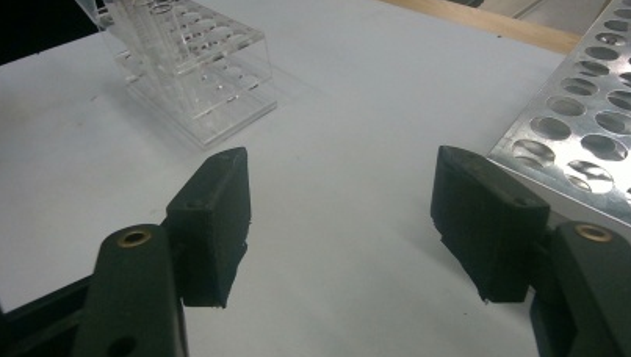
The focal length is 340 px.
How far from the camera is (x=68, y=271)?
0.216 metres

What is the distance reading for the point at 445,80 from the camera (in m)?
0.328

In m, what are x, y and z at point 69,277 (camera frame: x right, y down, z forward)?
(-0.153, 0.062, 0.213)

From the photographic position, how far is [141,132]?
1.000 feet

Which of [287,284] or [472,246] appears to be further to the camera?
[287,284]

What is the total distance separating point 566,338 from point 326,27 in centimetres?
41.8

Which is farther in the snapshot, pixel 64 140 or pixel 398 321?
pixel 64 140

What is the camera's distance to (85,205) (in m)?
0.252

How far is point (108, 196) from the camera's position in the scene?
0.256 metres

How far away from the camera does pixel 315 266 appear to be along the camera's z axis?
0.208 metres

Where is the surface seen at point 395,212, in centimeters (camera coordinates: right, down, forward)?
(5.4, 2.3, 23.0)

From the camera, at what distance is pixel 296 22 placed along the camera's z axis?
432 mm

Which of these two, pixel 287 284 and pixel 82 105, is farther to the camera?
pixel 82 105

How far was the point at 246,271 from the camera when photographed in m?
0.208

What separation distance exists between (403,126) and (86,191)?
0.257 meters

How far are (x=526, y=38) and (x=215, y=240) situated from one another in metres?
0.473

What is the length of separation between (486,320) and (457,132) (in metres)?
0.153
